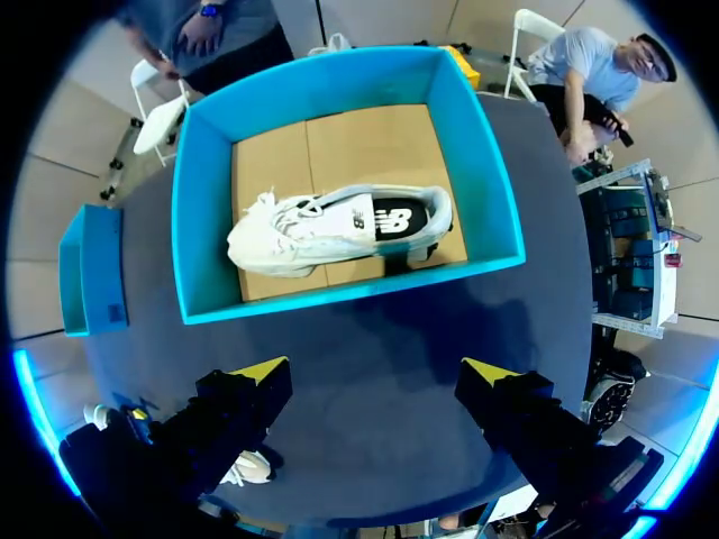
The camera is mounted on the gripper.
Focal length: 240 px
Of the spot at pixel (x=256, y=266) and the spot at pixel (x=539, y=217), the camera is closer to the spot at pixel (x=256, y=266).
Of the spot at pixel (x=429, y=215) and the spot at pixel (x=289, y=416), the camera is closer to the spot at pixel (x=429, y=215).
Of the spot at pixel (x=297, y=319) and the spot at pixel (x=336, y=259), the camera is closer to the spot at pixel (x=336, y=259).
The distance between the lens and the spot at pixel (x=223, y=144) is 293 mm.
A straight line from the spot at pixel (x=223, y=144) to the spot at pixel (x=429, y=215) would be 357 mm long.
The spot at pixel (x=297, y=319) and the spot at pixel (x=336, y=259) sit about 138 mm from each other.
